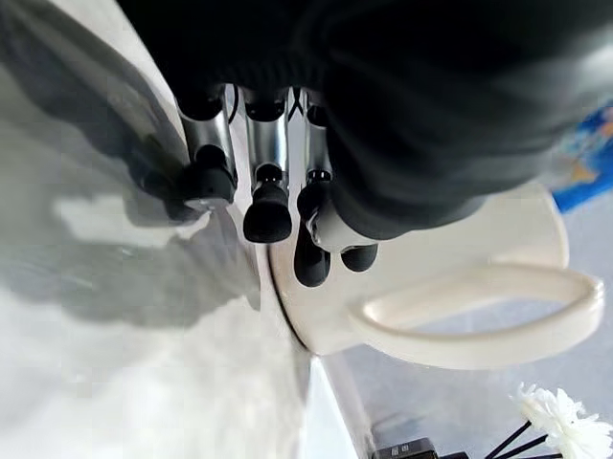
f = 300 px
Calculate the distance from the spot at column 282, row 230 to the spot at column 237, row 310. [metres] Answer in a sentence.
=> It comes to 0.040 metres.
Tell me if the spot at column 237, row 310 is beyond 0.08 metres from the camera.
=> yes
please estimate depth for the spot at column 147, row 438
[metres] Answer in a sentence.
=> I'd say 0.063 metres.
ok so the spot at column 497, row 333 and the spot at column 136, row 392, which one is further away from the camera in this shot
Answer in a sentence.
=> The spot at column 497, row 333 is farther.
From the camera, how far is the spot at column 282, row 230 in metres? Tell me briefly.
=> About 0.137 metres.
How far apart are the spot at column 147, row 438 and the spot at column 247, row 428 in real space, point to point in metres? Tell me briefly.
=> Estimated: 0.049 metres.
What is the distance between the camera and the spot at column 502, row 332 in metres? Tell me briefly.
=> Somewhere near 0.136 metres.
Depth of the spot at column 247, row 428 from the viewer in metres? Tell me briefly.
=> Looks like 0.105 metres.
